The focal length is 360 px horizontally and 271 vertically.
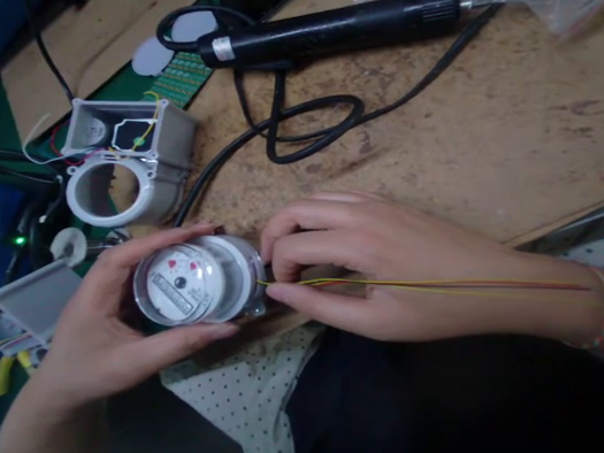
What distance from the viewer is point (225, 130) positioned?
31.7 centimetres

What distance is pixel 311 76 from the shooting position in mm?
276

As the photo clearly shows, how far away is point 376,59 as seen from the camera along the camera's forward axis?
0.254 meters

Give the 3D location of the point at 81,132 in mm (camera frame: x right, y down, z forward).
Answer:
(-197, -111, 300)

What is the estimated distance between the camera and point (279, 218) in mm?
206

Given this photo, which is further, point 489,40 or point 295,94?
point 295,94

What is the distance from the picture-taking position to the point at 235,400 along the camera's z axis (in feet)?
1.771

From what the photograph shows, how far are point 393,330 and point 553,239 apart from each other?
0.264 meters

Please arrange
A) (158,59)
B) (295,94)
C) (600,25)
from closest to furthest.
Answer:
(600,25) < (295,94) < (158,59)

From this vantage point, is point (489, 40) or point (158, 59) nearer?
point (489, 40)

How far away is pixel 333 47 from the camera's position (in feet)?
0.802

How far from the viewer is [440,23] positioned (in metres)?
0.214

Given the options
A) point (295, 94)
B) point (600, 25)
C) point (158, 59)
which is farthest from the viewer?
point (158, 59)

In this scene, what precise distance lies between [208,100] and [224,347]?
0.292 metres

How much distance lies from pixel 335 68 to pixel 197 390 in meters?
0.614

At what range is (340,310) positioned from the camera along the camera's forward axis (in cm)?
19.3

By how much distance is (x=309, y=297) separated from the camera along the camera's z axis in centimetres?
20.3

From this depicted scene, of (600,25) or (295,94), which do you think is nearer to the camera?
(600,25)

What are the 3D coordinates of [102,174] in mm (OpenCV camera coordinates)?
(-195, -67, 336)

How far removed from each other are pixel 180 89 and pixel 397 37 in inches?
9.00

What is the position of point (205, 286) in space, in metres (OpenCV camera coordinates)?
(-0.058, 0.047, 0.220)

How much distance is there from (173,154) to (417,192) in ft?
0.692

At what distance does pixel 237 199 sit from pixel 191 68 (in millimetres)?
201
